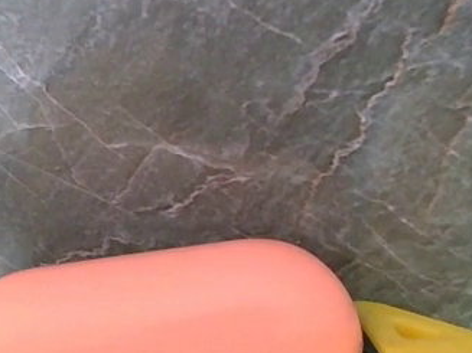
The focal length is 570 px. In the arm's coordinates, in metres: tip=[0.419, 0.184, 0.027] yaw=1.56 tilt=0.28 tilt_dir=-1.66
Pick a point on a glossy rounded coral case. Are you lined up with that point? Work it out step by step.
Glossy rounded coral case: at (156, 351)
Spot straight below the gripper: (164, 326)
Gap right in the image ≈ 0.004 m
Gap up in the image ≈ 0.013 m, ignoring height (the point only appears below the landing spot because of the viewpoint)
Image right, in the arm's axes = (cos(yaw), sin(yaw)) = (cos(1.56), sin(1.56)) = (0.011, 1.000)
Image up, in the arm's axes = (-sin(yaw), cos(yaw)) = (-1.000, 0.011)
Move = gap right × image right + gap up × image up = 0.004 × (0.011, 1.000) + 0.013 × (-1.000, 0.011) = (-0.013, 0.004) m
Goal = tip + move = (0.419, 0.184) + (-0.013, 0.004) = (0.406, 0.188) m
Distance to move = √((-0.013)² + 0.004²) = 0.014 m
Lined up (within 0.02 m)? 0.014 < 0.02, so yes
